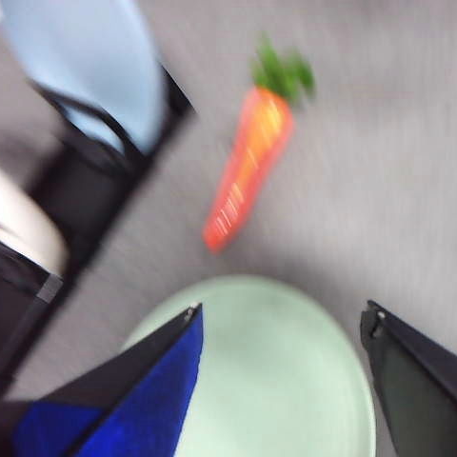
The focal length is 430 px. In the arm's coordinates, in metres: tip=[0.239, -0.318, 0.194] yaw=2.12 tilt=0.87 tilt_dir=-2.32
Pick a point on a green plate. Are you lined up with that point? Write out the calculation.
Green plate: at (282, 390)
Spot straight below the gripper: (373, 390)
Gap right in the image ~ -0.064 m
Gap up in the image ~ 0.001 m
Image right, in the arm's axes = (cos(yaw), sin(yaw)) = (cos(2.12), sin(2.12)) = (-0.522, 0.853)
Image up, in the arm's axes = (-sin(yaw), cos(yaw)) = (-0.853, -0.522)
Move = gap right * image right + gap up * image up = -0.064 * (-0.522, 0.853) + 0.001 * (-0.853, -0.522) = (0.033, -0.055) m
Goal = tip + move = (0.239, -0.318) + (0.033, -0.055) = (0.272, -0.373) m
Length of the move = sqrt(0.033**2 + (-0.055)**2) = 0.064 m
Lined up (within 0.02 m)? 0.064 >= 0.02, so no
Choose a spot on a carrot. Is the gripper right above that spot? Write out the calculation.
Carrot: at (265, 121)
Spot straight below the gripper: (373, 390)
Gap right in the image ~ -0.066 m
Gap up in the image ~ 0.220 m
Image right, in the arm's axes = (cos(yaw), sin(yaw)) = (cos(2.12), sin(2.12)) = (-0.522, 0.853)
Image up, in the arm's axes = (-sin(yaw), cos(yaw)) = (-0.853, -0.522)
Move = gap right * image right + gap up * image up = -0.066 * (-0.522, 0.853) + 0.220 * (-0.853, -0.522) = (-0.153, -0.171) m
Goal = tip + move = (0.239, -0.318) + (-0.153, -0.171) = (0.086, -0.489) m
Length of the move = sqrt((-0.153)**2 + (-0.171)**2) = 0.229 m
Lined up (within 0.02 m)? 0.229 >= 0.02, so no
